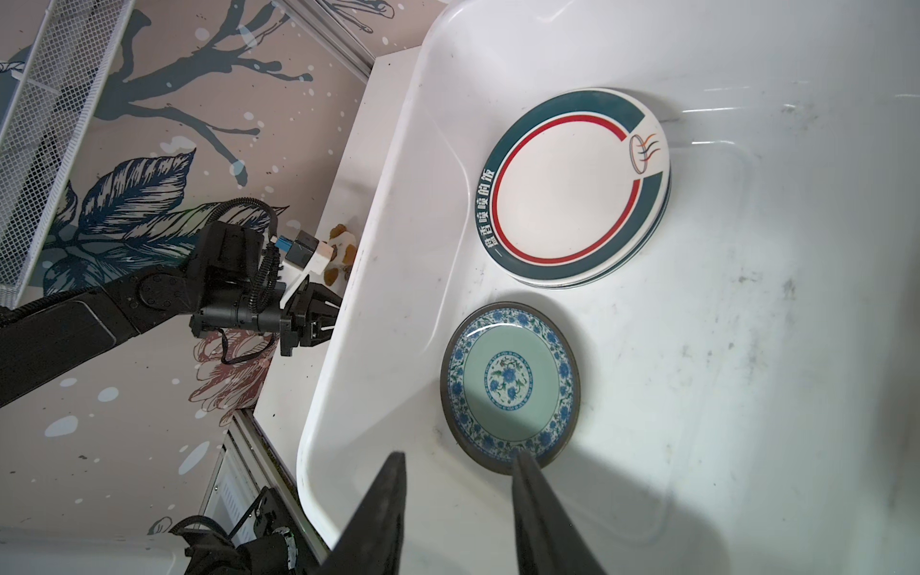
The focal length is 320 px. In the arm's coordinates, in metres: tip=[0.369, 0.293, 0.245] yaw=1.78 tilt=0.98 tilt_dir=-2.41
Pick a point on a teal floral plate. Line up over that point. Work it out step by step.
Teal floral plate: at (506, 383)
Where the gripper would land: (620, 424)
Gap right in the picture ≈ -0.100 m
Gap up in the picture ≈ 0.035 m
Picture right, in the arm's axes = (cos(yaw), sin(yaw)) = (cos(1.78), sin(1.78)) = (-0.208, 0.978)
Picture up, in the arm's axes = (-sin(yaw), cos(yaw)) = (-0.978, -0.208)
Move = gap right × picture right + gap up × picture up = -0.100 × (-0.208, 0.978) + 0.035 × (-0.978, -0.208) = (-0.013, -0.105) m
New position = tip + move = (0.369, 0.293) + (-0.013, -0.105) = (0.356, 0.188) m
Length of the move = √((-0.013)² + (-0.105)²) = 0.106 m
Lined up before the move (within 0.02 m)? 0.106 ≥ 0.02, so no
